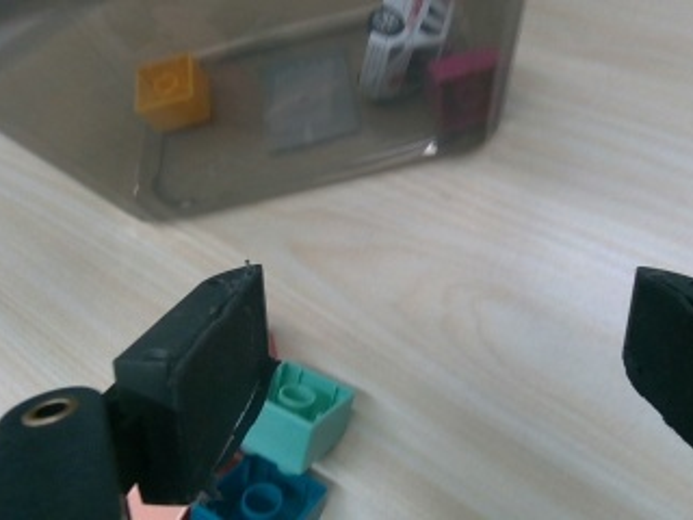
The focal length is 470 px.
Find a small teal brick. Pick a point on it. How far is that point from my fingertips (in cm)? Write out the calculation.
Where the fingertips would meet: pixel (441, 287), depth ≈ 11.2 cm
Small teal brick: pixel (302, 423), depth ≈ 15.0 cm
Ahead = object depth − fingertip depth = 15.0 − 11.2 = 3.8 cm
Right of the fingertips ≈ -4.1 cm
Down from the fingertips ≈ 4.6 cm
Total distance = √(ahead² + right² + down²) = √(3.8² + (-4.1)² + 4.6²) = 7.2 cm
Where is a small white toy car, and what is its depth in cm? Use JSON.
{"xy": [410, 24], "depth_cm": 22.0}
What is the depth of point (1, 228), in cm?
25.2
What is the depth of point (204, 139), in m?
0.26
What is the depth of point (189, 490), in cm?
6.7
